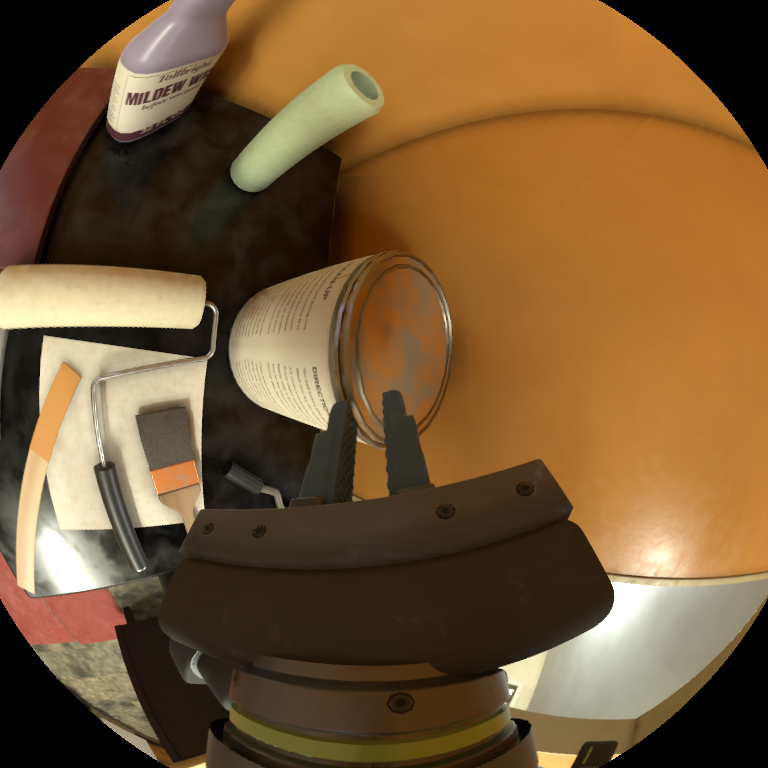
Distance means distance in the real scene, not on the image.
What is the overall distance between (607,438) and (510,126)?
0.445 metres

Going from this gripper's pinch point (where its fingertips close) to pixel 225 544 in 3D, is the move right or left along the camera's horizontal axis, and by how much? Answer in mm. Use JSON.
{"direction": "left", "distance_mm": 36}

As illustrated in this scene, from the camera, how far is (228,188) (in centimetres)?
22.3

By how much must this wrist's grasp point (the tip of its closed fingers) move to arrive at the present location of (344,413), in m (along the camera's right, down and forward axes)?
(-0.012, 0.000, -0.018)

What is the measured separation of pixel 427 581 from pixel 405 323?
18.6cm

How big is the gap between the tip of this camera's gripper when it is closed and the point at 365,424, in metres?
0.026

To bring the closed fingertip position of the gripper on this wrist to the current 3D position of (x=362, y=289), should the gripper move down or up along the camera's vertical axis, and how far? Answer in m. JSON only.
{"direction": "up", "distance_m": 0.076}

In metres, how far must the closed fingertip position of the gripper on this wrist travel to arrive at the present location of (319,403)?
0.048

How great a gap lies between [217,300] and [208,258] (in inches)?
2.03

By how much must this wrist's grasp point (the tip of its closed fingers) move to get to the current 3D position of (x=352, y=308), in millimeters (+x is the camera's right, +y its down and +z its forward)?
(-11, -61, 1)

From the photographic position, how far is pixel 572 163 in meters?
0.192

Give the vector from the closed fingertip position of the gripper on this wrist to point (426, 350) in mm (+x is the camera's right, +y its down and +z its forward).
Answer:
(47, -46, 84)

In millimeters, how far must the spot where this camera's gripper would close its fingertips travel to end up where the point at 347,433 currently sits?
29

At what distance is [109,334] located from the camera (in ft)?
0.508

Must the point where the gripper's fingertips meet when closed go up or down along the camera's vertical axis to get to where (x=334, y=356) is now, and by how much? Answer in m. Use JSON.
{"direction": "up", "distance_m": 0.032}

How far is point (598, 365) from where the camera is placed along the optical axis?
0.219 meters

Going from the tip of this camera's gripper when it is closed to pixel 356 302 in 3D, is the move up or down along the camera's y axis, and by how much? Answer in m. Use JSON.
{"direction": "up", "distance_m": 0.066}

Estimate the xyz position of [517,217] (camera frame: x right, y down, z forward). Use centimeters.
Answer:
(16.6, -20.7, 25.5)

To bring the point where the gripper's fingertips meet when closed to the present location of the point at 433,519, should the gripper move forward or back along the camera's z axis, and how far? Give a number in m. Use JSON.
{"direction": "back", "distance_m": 0.098}

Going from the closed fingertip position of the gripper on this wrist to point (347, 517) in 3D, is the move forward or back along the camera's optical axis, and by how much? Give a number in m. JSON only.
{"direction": "back", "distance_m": 0.092}
